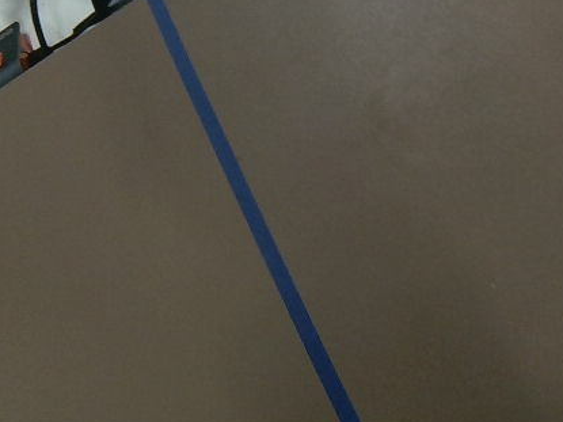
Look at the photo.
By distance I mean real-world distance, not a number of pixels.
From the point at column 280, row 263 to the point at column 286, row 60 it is 4.7 inches.
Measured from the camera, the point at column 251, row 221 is 14.5 inches away.
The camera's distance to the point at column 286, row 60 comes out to 14.5 inches.
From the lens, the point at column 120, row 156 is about 15.7 inches away.
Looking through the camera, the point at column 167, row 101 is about 15.4 inches away.
